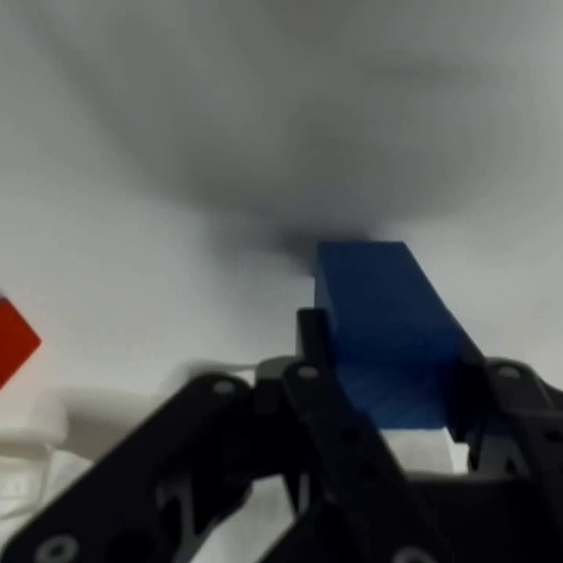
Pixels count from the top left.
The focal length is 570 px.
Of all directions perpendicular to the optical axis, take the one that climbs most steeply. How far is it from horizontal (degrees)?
25 deg
